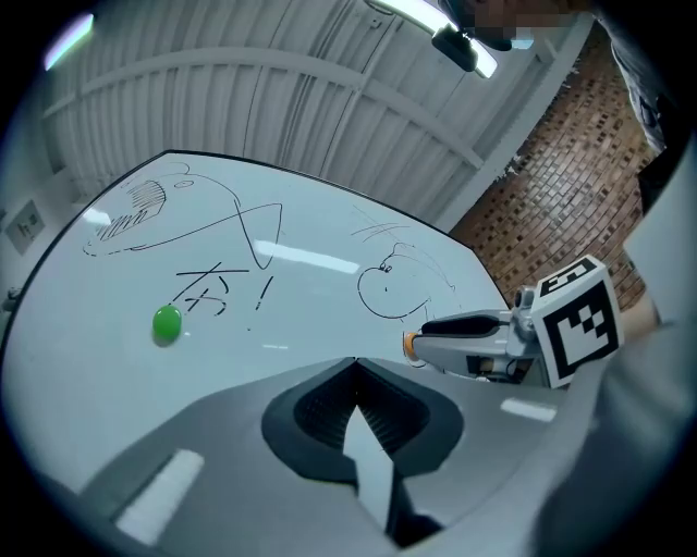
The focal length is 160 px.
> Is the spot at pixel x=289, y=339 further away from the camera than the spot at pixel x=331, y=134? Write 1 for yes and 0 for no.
0
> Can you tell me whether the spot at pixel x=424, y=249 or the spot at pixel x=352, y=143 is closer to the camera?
The spot at pixel x=424, y=249
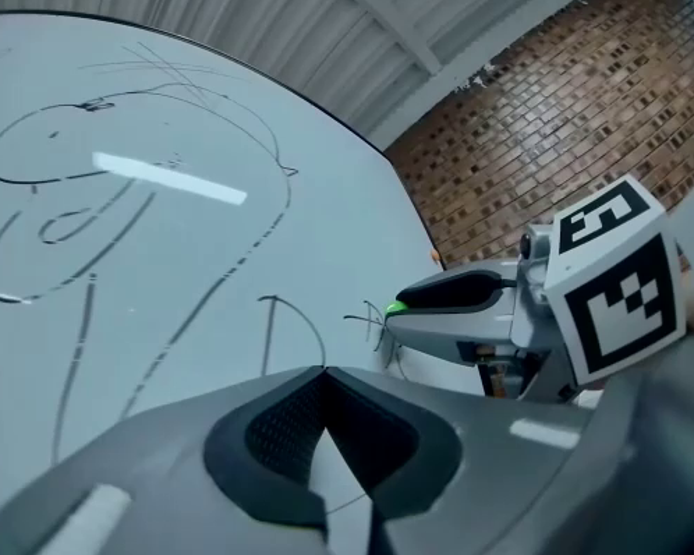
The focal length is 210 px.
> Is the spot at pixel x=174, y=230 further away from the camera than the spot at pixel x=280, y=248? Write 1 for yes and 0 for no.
0
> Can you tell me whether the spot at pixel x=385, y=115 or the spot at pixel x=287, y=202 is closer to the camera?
The spot at pixel x=287, y=202
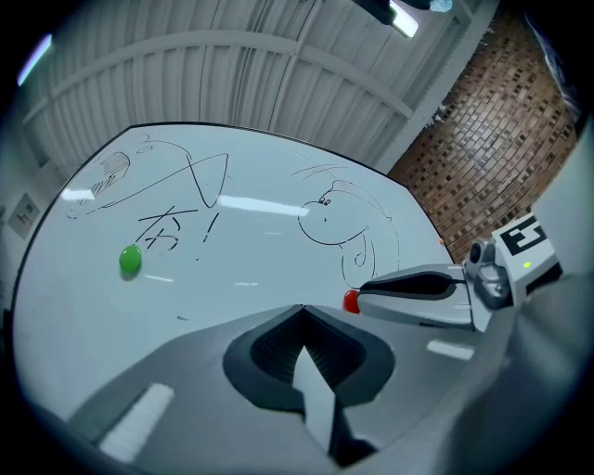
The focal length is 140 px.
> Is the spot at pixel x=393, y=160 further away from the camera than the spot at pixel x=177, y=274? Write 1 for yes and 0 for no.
1
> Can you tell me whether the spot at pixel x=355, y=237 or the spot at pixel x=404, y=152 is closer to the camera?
The spot at pixel x=355, y=237
